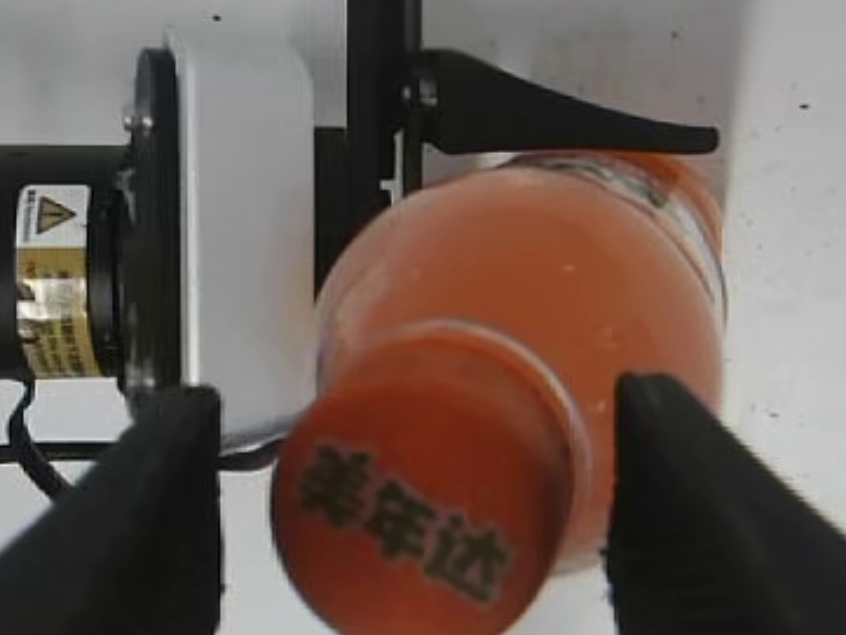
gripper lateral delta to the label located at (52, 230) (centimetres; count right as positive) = -8
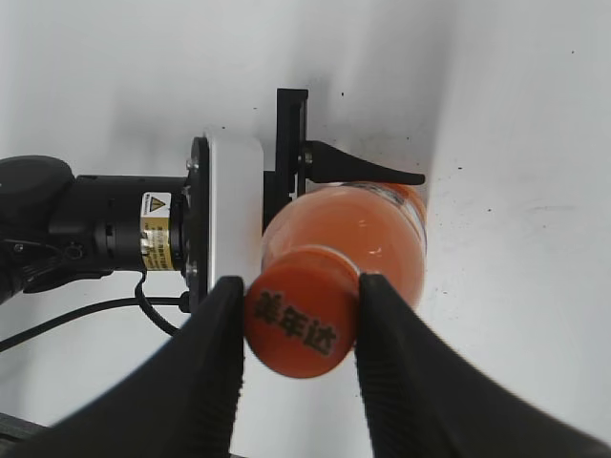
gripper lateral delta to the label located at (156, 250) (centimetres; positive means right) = -8
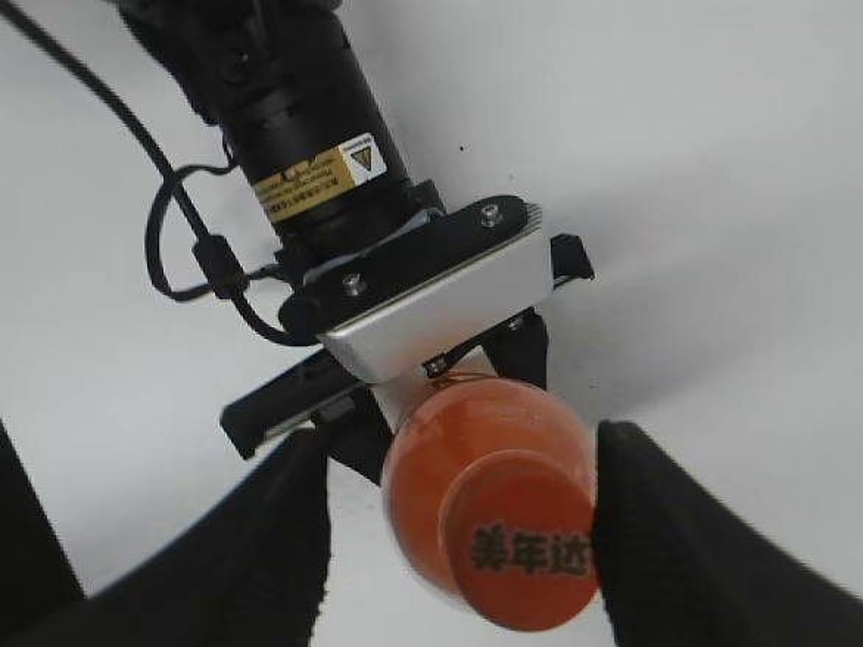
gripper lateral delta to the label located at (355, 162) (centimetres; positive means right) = -4
